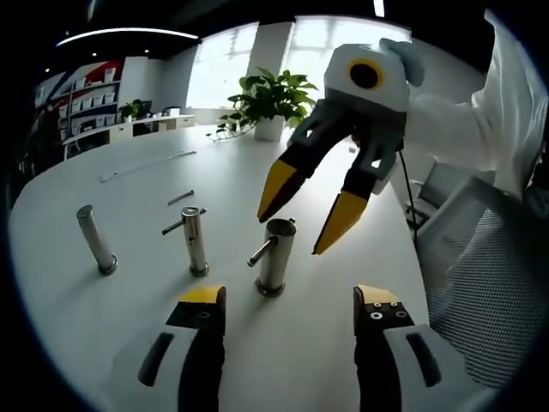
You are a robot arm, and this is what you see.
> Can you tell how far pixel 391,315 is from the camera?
roughly 6.8 cm
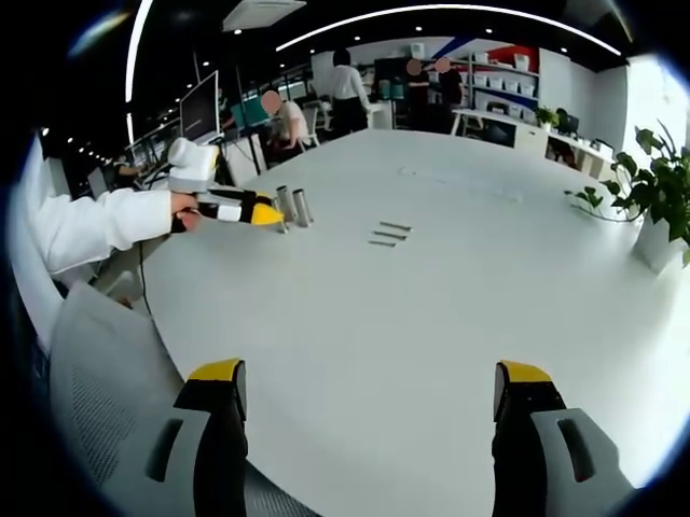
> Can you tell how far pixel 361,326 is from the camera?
roughly 22.8 cm
